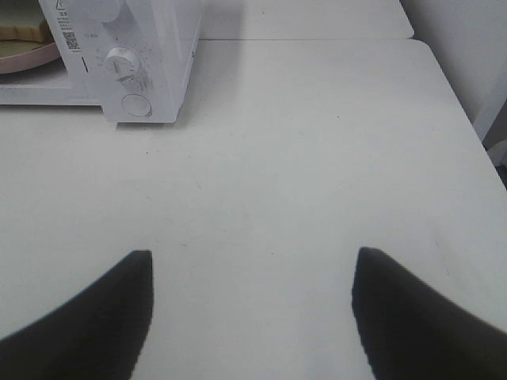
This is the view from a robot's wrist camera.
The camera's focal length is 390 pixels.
How far would my fingertips travel in a straight line to get to the round button at <136, 104> (inches)? Format: JSON -> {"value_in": 17}
